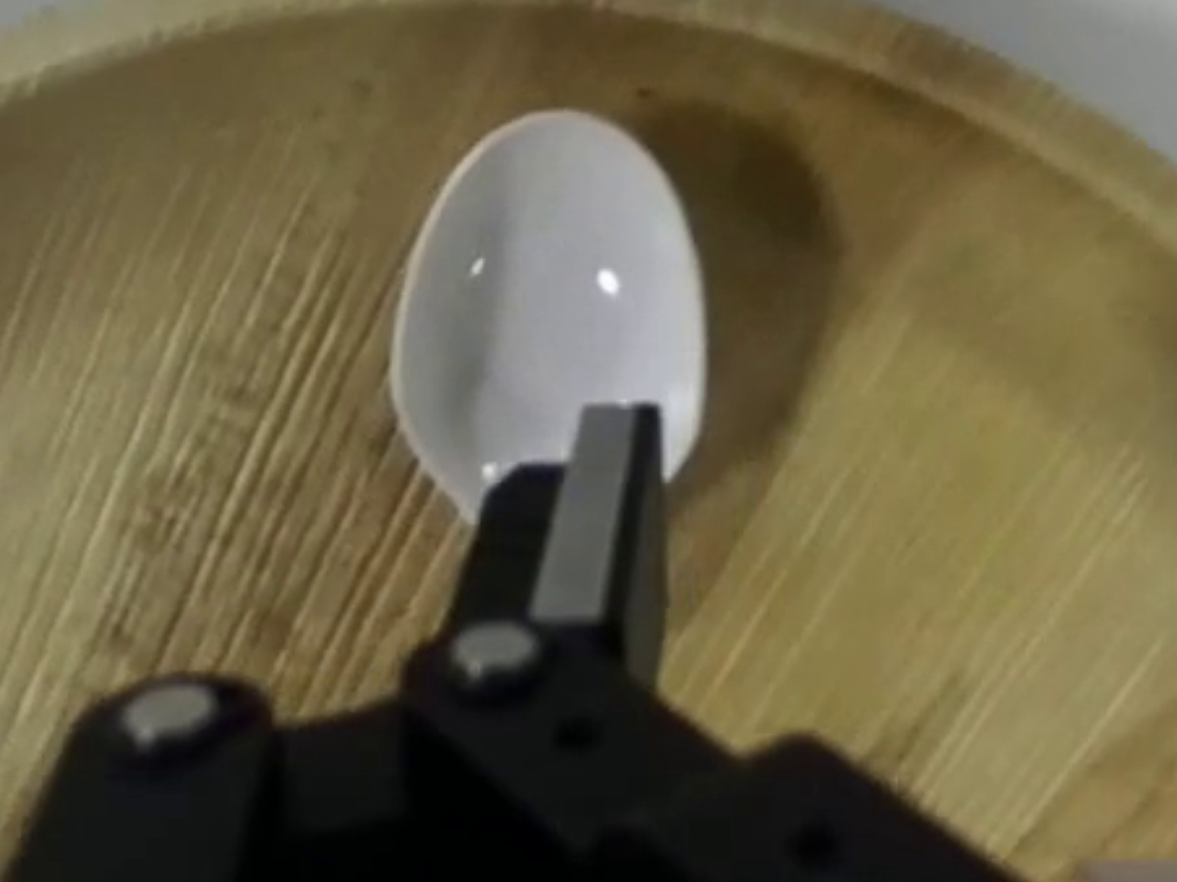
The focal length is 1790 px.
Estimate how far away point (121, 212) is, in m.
0.213
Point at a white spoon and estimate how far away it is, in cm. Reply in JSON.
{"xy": [554, 296], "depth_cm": 21.1}
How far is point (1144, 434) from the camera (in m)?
0.230
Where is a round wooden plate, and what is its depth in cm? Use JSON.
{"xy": [32, 544], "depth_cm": 22.1}
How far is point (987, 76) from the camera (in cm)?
19.9
